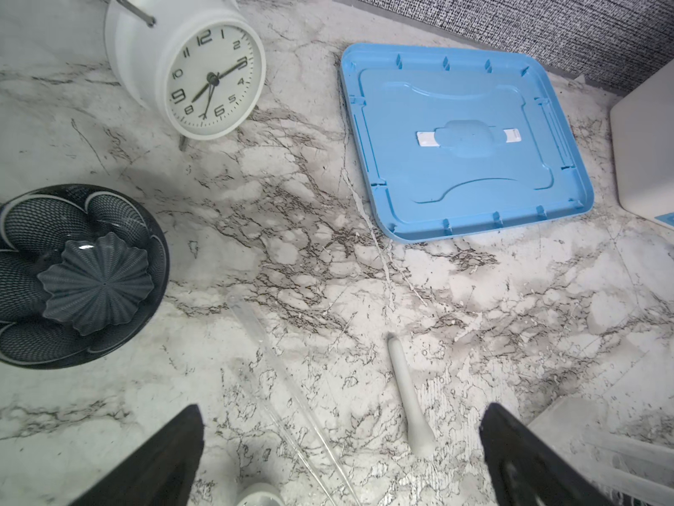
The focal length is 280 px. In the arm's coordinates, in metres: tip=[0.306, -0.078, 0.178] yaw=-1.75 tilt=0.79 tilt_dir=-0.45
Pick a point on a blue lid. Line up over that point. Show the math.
Blue lid: pixel (473, 164)
Spot straight below the gripper: (287, 376)
Offset right in the image ≈ 0.224 m
Offset up in the image ≈ 0.235 m
Image right, in the arm's axes = (cos(yaw), sin(yaw)) = (cos(-1.75), sin(-1.75)) = (-0.178, -0.984)
Image up, in the arm's axes = (-sin(yaw), cos(yaw)) = (0.984, -0.178)
Move = offset right × image right + offset up × image up = 0.224 × (-0.178, -0.984) + 0.235 × (0.984, -0.178) = (0.191, -0.262) m
New position = tip + move = (0.306, -0.078) + (0.191, -0.262) = (0.497, -0.340) m
Distance to move = √(0.191² + (-0.262)²) = 0.324 m
Lined up already (within 0.02 m)? 0.324 ≥ 0.02, so no
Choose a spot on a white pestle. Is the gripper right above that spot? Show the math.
White pestle: pixel (419, 433)
Spot straight below the gripper: (287, 376)
Offset right in the image ≈ 0.118 m
Offset up in the image ≈ -0.046 m
Image right, in the arm's axes = (cos(yaw), sin(yaw)) = (cos(-1.75), sin(-1.75)) = (-0.178, -0.984)
Image up, in the arm's axes = (-sin(yaw), cos(yaw)) = (0.984, -0.178)
Move = offset right × image right + offset up × image up = 0.118 × (-0.178, -0.984) + (-0.046) × (0.984, -0.178) = (-0.066, -0.108) m
New position = tip + move = (0.306, -0.078) + (-0.066, -0.108) = (0.240, -0.186) m
Distance to move = √((-0.066)² + (-0.108)²) = 0.127 m
Lined up (within 0.02 m)? 0.127 ≥ 0.02, so no
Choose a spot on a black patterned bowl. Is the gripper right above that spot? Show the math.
Black patterned bowl: pixel (60, 275)
Spot straight below the gripper: (287, 376)
Offset right in the image ≈ -0.176 m
Offset up in the image ≈ 0.074 m
Image right, in the arm's axes = (cos(yaw), sin(yaw)) = (cos(-1.75), sin(-1.75)) = (-0.178, -0.984)
Image up, in the arm's axes = (-sin(yaw), cos(yaw)) = (0.984, -0.178)
Move = offset right × image right + offset up × image up = -0.176 × (-0.178, -0.984) + 0.074 × (0.984, -0.178) = (0.104, 0.160) m
New position = tip + move = (0.306, -0.078) + (0.104, 0.160) = (0.410, 0.082) m
Distance to move = √(0.104² + 0.160²) = 0.191 m
Lined up (within 0.02 m)? 0.191 ≥ 0.02, so no
